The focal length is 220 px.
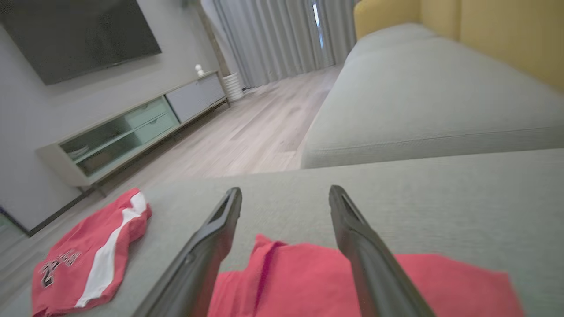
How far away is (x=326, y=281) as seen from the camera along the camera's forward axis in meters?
0.143

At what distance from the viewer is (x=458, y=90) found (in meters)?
0.476

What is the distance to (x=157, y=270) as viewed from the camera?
278 millimetres

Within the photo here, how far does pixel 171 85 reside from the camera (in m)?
2.583

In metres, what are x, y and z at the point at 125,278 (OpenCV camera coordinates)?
(-0.212, 0.138, 0.286)

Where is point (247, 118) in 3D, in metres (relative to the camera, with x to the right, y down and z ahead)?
(-0.362, -0.600, 2.248)

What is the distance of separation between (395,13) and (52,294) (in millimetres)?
2794

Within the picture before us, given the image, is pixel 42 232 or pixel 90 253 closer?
pixel 90 253

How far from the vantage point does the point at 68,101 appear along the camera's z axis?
1.722 metres

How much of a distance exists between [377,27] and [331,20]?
3.452 feet

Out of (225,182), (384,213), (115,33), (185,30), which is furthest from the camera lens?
(185,30)

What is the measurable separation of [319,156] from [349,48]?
3.189 metres

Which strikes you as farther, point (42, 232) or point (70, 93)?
point (70, 93)

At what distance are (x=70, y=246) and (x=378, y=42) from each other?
5.930 ft

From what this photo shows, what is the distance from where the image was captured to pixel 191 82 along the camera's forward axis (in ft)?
7.853

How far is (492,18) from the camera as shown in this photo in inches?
28.20

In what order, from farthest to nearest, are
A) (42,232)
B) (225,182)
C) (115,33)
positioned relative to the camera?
1. (115,33)
2. (42,232)
3. (225,182)

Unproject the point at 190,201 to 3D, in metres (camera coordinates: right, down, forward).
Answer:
(-0.176, 0.049, 0.412)

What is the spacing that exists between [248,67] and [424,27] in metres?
2.845

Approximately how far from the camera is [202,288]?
2.59 inches

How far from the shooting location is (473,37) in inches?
35.44

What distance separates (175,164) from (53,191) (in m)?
0.957

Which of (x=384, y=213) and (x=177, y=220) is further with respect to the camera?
(x=177, y=220)
